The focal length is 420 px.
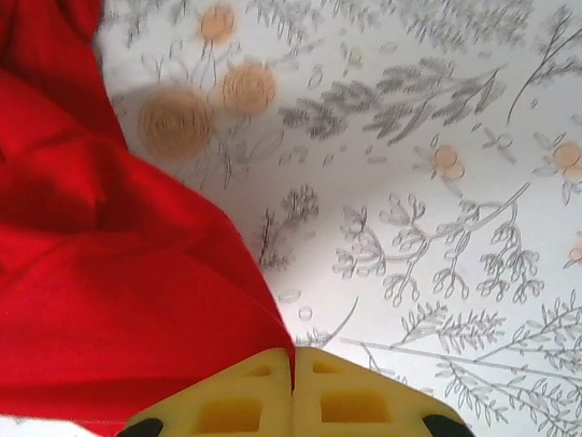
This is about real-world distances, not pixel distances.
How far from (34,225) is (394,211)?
0.545 ft

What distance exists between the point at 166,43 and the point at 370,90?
10.8cm

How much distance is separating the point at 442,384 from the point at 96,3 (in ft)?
0.852

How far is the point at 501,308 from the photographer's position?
202 mm

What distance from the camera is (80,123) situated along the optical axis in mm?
208

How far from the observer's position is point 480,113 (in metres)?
0.204

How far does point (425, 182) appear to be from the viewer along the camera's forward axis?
0.205 meters

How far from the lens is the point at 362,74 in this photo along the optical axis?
0.683ft

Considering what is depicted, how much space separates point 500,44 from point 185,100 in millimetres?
160

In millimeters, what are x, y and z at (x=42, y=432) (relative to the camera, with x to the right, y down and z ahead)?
(-127, 109, 213)

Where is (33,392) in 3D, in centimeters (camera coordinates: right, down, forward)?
(-9.3, 6.2, 15.0)

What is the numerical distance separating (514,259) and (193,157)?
0.165 meters

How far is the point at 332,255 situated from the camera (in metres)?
0.207

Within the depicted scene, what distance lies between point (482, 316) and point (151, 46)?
214mm

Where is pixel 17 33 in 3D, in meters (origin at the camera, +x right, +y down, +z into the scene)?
(-0.139, -0.094, 0.207)

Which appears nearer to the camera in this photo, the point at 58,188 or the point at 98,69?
the point at 58,188

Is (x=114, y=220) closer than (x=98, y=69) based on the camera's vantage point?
Yes

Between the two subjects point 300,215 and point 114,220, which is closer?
point 114,220

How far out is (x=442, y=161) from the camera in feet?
0.673

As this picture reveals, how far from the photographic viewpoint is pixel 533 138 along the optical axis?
0.203 meters

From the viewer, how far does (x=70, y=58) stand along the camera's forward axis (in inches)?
8.31
